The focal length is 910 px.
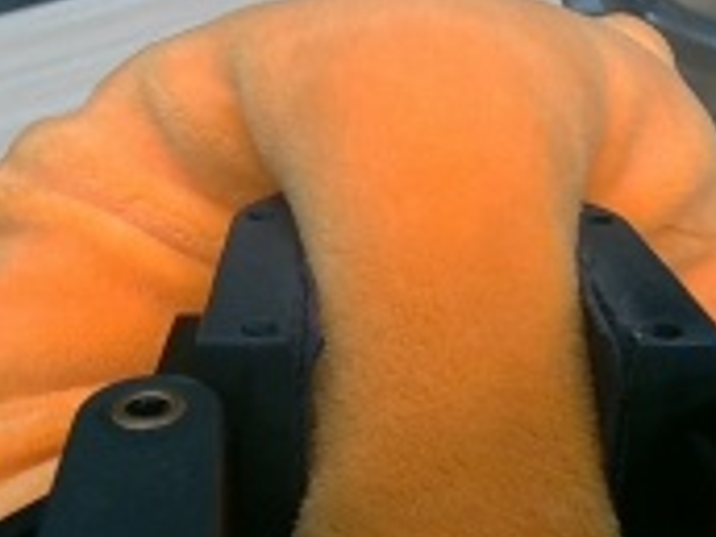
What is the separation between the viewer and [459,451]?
0.083 m

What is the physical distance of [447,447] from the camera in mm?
84

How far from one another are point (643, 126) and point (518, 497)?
0.242 ft

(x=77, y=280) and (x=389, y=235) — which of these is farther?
(x=77, y=280)

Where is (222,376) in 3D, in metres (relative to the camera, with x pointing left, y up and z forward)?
(0.012, -0.009, 0.078)

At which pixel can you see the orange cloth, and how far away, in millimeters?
(443, 351), 88 millimeters

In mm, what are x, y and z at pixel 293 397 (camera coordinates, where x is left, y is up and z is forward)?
(6, -11, 79)

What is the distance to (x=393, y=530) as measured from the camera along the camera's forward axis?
81 mm

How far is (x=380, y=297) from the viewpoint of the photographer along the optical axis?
0.090m

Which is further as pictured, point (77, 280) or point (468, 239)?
point (77, 280)

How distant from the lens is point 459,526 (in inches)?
3.17

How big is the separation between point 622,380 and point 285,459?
0.031 meters

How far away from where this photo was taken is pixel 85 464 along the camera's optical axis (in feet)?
0.220

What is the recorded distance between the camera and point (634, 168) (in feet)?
0.434

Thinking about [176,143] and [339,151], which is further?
[176,143]

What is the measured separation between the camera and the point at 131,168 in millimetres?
127

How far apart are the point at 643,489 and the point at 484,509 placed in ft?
0.050
